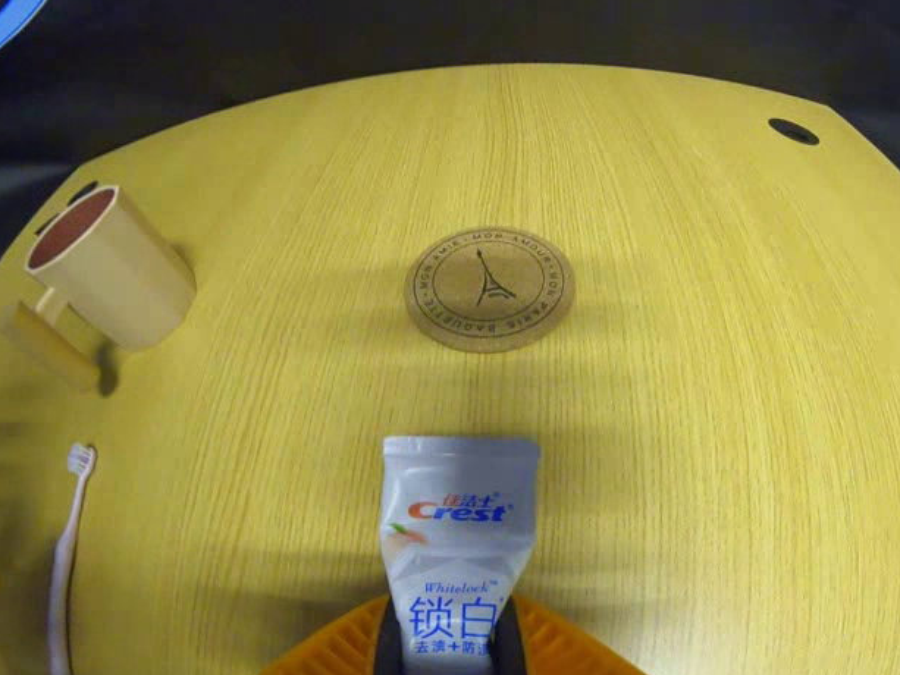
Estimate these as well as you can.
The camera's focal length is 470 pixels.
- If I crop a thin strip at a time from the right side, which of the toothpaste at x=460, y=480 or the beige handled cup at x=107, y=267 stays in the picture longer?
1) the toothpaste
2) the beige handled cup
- 2)
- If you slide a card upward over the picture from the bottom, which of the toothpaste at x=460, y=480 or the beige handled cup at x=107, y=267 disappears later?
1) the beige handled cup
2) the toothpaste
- 1)
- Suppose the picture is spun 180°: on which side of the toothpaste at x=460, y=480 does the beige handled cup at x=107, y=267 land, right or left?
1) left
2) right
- 2)
